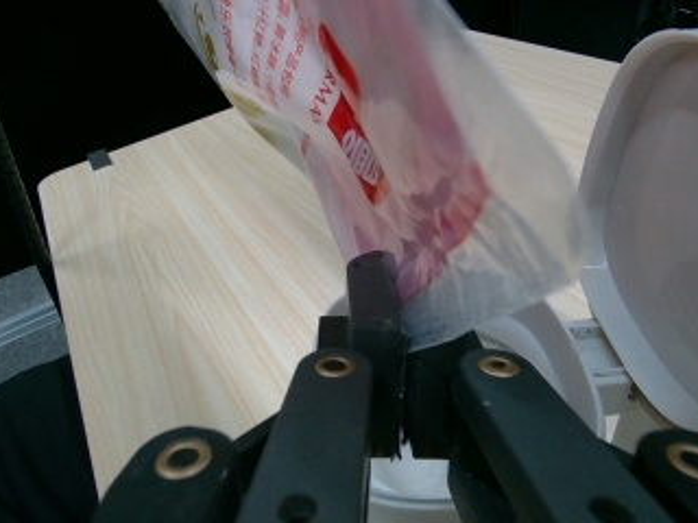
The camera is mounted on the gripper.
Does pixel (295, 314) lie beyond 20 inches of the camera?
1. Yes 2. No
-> 2
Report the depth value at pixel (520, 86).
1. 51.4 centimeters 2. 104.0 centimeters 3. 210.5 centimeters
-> 1
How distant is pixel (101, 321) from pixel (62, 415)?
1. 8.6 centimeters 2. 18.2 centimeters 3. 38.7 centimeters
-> 1
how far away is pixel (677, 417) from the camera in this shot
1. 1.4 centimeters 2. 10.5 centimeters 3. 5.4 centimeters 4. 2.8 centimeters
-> 2
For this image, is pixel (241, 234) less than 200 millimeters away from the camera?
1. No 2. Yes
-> 1
